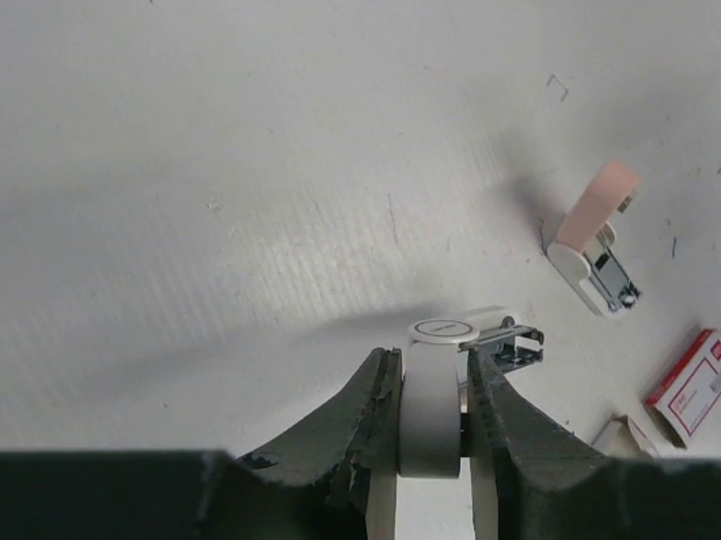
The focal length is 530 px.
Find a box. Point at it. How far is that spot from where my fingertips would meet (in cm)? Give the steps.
Where the fingertips would meet: pixel (435, 359), depth ≈ 14.9 cm
Box: pixel (680, 405), depth ≈ 31.4 cm
Ahead = object depth - fingertip depth = 31.4 - 14.9 = 16.5 cm
Right of the fingertips ≈ 14.6 cm
Down from the fingertips ≈ 4.8 cm
Distance = √(ahead² + right² + down²) = √(16.5² + 14.6² + 4.8²) = 22.5 cm
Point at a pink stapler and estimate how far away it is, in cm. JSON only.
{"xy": [580, 254], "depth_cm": 26.6}
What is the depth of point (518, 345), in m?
0.210
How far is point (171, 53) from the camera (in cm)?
21.1
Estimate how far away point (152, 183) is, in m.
0.210
